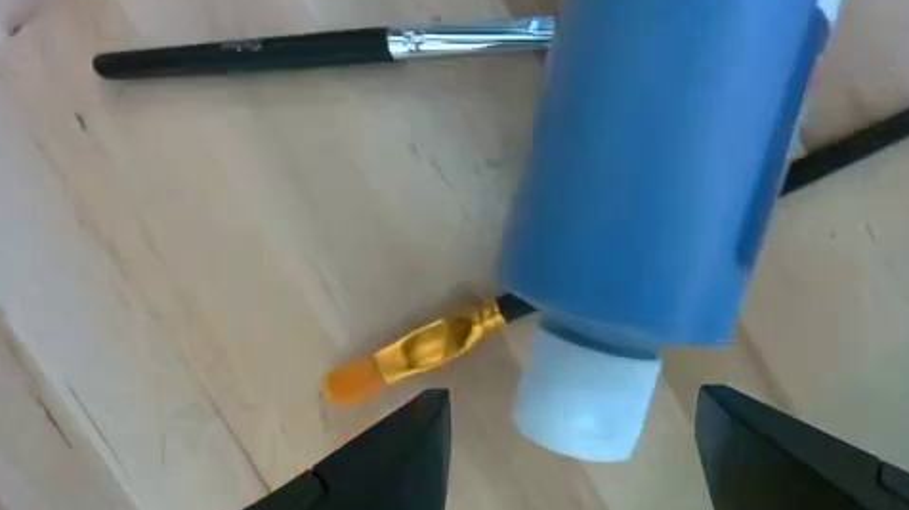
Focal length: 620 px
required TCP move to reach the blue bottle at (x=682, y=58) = 1 cm to the right, 6 cm up and 1 cm forward
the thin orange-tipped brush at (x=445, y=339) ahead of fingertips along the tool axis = 6 cm
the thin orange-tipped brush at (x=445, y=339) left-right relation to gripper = left
